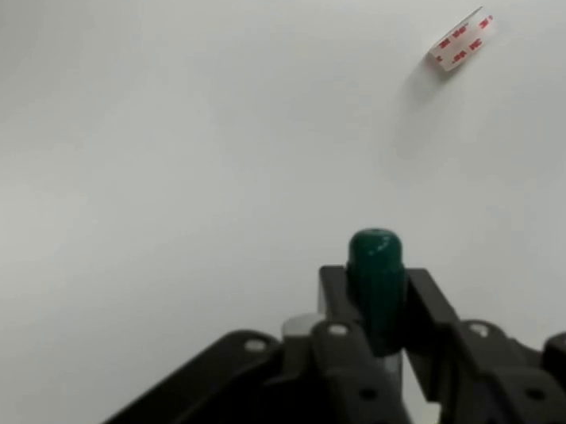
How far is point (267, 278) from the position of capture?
0.387m

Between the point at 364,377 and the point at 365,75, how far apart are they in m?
0.331

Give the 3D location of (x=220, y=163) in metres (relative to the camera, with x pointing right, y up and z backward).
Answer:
(-0.041, 0.032, -0.384)

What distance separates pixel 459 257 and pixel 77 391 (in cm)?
27.3

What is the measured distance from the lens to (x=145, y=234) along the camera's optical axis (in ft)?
1.221

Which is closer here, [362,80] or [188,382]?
[188,382]

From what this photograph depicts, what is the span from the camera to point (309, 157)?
39.6 centimetres

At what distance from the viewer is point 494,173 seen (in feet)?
1.387

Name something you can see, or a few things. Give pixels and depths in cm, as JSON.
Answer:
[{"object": "dark green marker", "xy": [377, 288], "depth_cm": 15.5}]

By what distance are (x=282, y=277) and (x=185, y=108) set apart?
0.128 meters

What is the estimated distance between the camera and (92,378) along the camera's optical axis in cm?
36.1

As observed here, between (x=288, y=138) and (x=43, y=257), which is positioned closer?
(x=43, y=257)

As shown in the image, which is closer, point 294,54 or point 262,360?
point 262,360

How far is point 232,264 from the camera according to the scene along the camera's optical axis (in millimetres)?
382

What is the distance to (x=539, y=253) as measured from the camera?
1.405 ft

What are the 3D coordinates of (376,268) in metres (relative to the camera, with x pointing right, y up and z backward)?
(0.025, -0.015, -0.154)

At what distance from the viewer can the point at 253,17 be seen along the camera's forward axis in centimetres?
39.3

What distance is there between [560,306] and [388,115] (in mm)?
191
